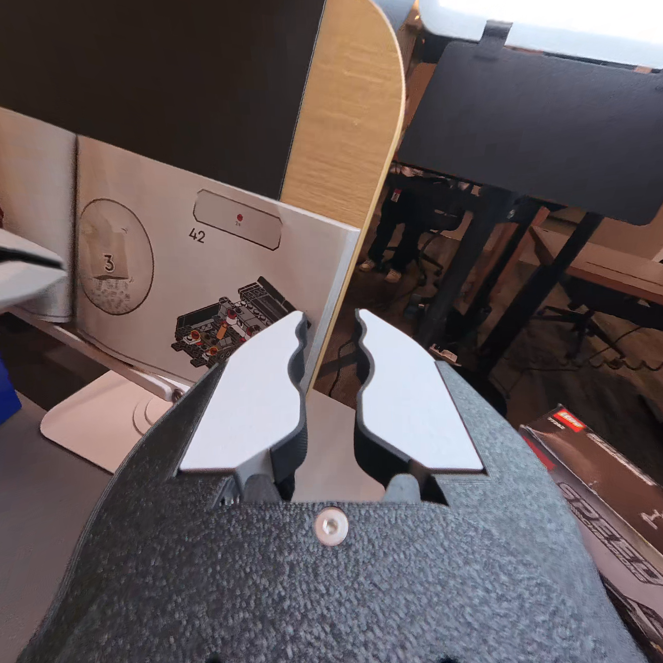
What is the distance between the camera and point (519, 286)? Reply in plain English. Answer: About 298.4 centimeters.
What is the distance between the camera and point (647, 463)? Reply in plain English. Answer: About 137.4 centimeters.
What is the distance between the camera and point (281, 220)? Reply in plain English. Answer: About 13.6 centimeters.
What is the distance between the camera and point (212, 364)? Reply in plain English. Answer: About 16.9 centimeters.
